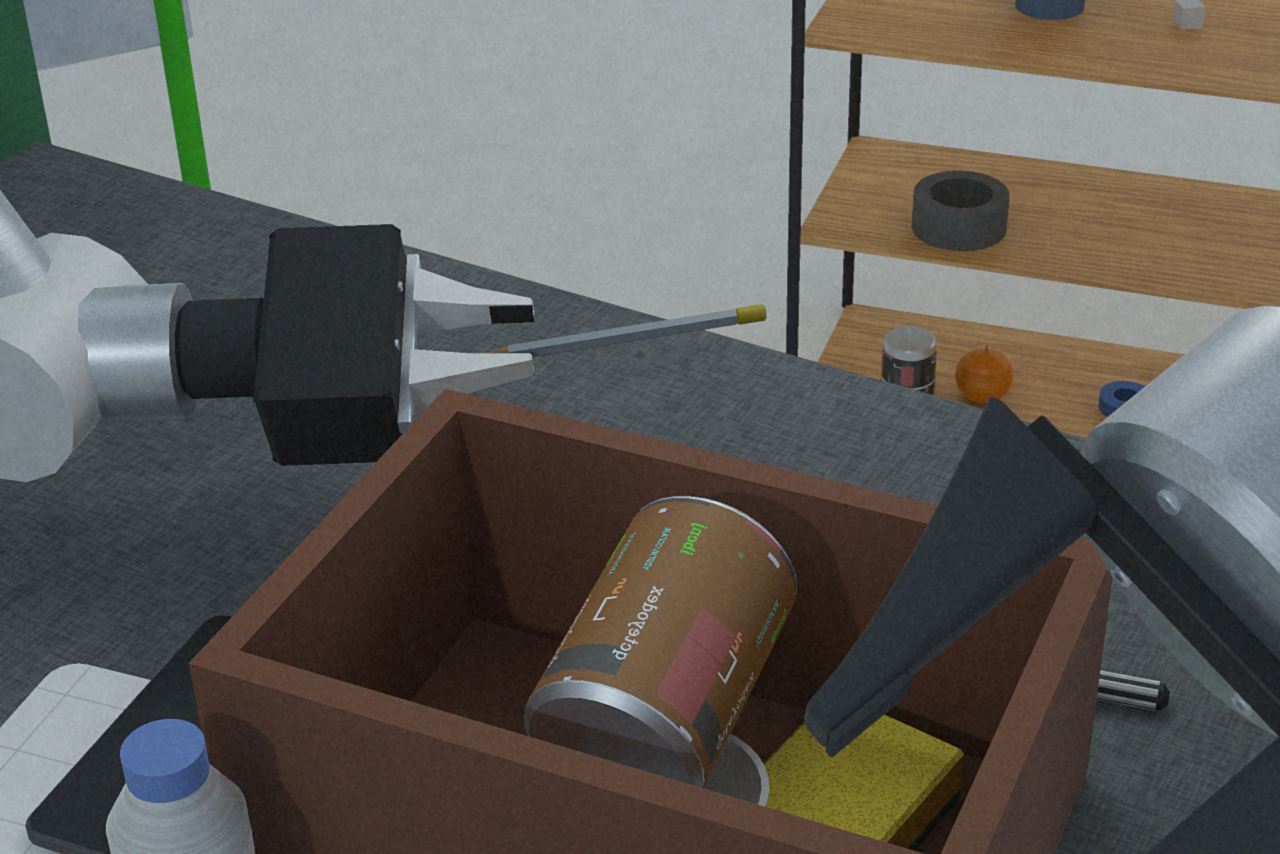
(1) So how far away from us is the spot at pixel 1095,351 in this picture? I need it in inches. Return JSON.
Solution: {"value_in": 111.7}
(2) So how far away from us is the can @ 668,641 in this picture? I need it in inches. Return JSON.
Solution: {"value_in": 31.4}
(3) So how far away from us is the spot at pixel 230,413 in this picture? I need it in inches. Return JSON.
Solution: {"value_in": 45.4}
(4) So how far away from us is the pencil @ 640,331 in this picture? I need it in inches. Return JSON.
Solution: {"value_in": 39.7}
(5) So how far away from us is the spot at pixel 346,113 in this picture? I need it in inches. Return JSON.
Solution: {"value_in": 137.4}
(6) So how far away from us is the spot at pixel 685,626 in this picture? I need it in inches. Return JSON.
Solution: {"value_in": 31.7}
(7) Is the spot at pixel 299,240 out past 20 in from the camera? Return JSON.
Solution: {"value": true}
